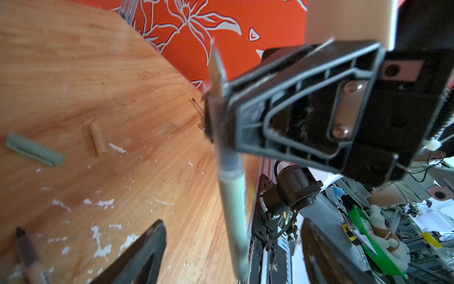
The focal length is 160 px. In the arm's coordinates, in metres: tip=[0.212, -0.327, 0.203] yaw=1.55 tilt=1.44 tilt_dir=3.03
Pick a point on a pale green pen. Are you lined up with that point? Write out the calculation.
Pale green pen: pixel (232, 196)
Spot straight below the gripper: below the image
Gap right in the image ≈ -0.024 m
Gap up in the image ≈ -0.007 m, ignoring height (the point only appears above the landing spot because of the viewpoint)
Image right, in the arm's axes = (cos(yaw), sin(yaw)) = (cos(1.55), sin(1.55)) = (0.021, 1.000)
Image up, in the arm's axes = (-sin(yaw), cos(yaw)) = (-1.000, 0.021)
Move = gap right · image right + gap up · image up = -0.024 · (0.021, 1.000) + (-0.007) · (-1.000, 0.021) = (0.006, -0.024) m
Target = tip + move = (0.212, -0.327) + (0.006, -0.024) = (0.218, -0.351) m
Length of the move = √(0.006² + (-0.024)²) = 0.025 m
Lined up (within 0.02 m)? 0.025 ≥ 0.02, so no
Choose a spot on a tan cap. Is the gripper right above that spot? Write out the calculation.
Tan cap: pixel (98, 142)
Spot straight below the gripper: below the image
Gap right in the image ≈ -0.136 m
Gap up in the image ≈ 0.164 m
Image right, in the arm's axes = (cos(yaw), sin(yaw)) = (cos(1.55), sin(1.55)) = (0.021, 1.000)
Image up, in the arm's axes = (-sin(yaw), cos(yaw)) = (-1.000, 0.021)
Move = gap right · image right + gap up · image up = -0.136 · (0.021, 1.000) + 0.164 · (-1.000, 0.021) = (-0.167, -0.133) m
Target = tip + move = (0.212, -0.327) + (-0.167, -0.133) = (0.045, -0.460) m
Length of the move = √((-0.167)² + (-0.133)²) = 0.213 m
Lined up (within 0.02 m)? 0.213 ≥ 0.02, so no
